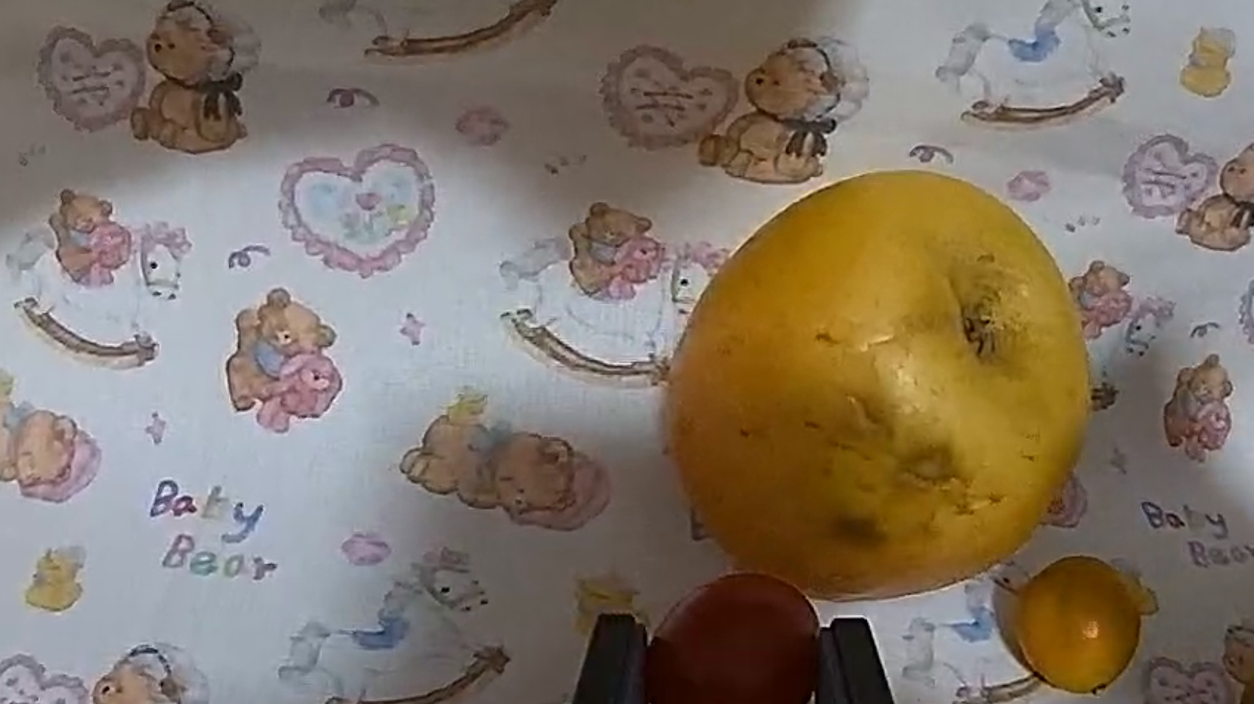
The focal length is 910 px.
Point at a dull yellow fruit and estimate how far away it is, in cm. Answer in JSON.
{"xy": [876, 385], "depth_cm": 15.2}
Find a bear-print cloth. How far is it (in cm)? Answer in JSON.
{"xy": [114, 444], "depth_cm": 19.3}
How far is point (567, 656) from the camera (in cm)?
18.1
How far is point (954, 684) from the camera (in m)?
0.190
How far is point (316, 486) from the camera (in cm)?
20.0
